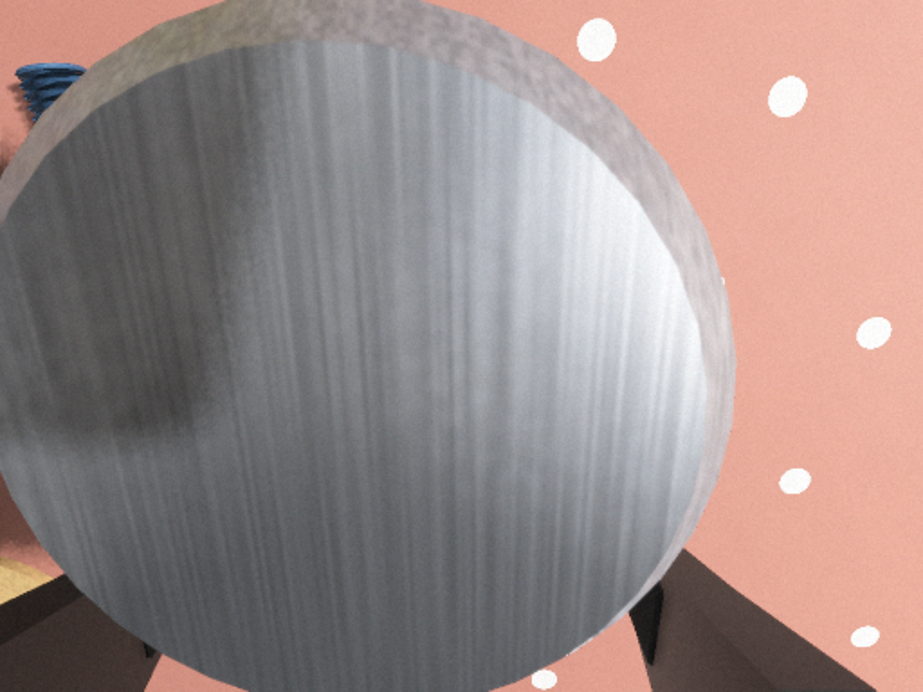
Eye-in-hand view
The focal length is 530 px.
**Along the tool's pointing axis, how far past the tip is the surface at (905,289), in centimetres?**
7 cm.

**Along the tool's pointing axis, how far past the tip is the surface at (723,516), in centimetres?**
7 cm.

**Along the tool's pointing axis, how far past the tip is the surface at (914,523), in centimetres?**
7 cm.

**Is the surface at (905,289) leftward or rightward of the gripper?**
Right.

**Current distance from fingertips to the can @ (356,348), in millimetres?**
79 mm.

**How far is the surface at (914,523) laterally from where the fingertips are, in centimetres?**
Right by 17 cm.

